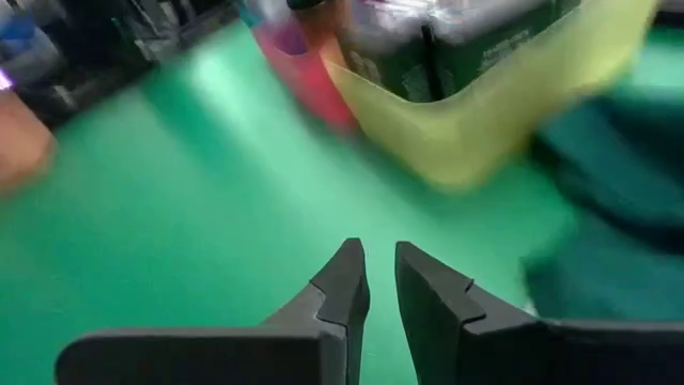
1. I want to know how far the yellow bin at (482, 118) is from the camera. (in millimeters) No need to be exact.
175 mm
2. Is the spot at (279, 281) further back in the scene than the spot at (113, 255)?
no
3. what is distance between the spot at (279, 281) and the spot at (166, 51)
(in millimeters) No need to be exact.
604 mm
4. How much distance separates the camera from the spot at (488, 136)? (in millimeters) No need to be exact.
188 mm
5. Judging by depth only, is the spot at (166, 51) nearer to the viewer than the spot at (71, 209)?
no
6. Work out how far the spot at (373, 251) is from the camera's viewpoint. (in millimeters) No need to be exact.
210 mm
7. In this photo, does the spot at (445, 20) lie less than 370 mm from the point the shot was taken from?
yes
